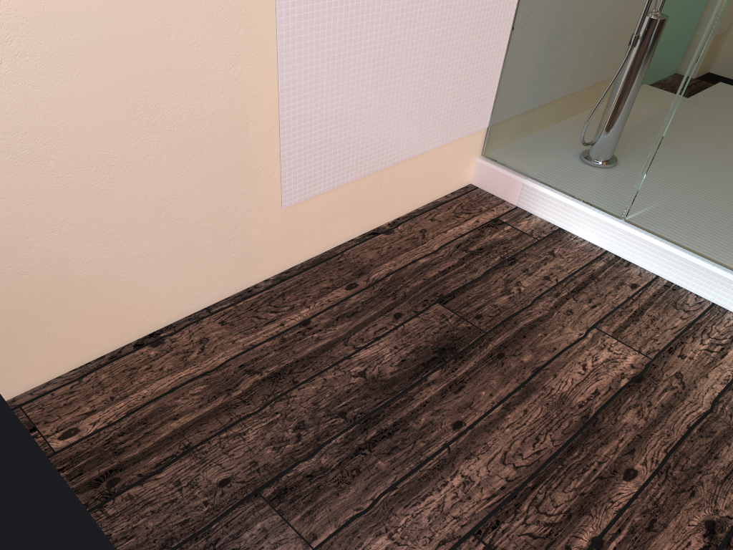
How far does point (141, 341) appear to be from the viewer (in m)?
1.90

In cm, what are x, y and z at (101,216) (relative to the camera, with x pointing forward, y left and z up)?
(158, 66, 21)

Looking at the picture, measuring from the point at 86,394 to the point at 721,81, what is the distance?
81.3 inches

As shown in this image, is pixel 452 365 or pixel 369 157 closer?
pixel 452 365

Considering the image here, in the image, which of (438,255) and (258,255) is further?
(438,255)

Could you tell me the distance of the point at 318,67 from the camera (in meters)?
1.80

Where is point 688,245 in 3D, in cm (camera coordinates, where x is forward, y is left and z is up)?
(223, -113, 19)

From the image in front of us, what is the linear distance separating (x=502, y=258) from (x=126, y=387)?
1377 mm

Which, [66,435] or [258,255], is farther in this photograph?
[258,255]

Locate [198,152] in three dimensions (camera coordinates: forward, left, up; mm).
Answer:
(1675, 443, 389)

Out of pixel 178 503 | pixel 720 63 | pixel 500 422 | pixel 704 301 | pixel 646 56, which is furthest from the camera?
pixel 704 301

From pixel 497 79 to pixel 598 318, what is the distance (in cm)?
102

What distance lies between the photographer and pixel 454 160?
2.59 m

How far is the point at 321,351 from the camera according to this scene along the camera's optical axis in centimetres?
192

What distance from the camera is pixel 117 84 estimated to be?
55.8 inches

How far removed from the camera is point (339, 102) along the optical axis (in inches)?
76.2

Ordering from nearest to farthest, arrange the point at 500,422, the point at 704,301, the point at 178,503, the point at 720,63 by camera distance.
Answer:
the point at 178,503
the point at 500,422
the point at 720,63
the point at 704,301

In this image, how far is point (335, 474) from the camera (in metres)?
1.60

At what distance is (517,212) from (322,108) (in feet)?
3.51

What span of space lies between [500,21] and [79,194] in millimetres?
1589

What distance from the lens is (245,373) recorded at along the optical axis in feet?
6.03

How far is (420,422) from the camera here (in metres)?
1.74

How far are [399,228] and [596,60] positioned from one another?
2.96ft
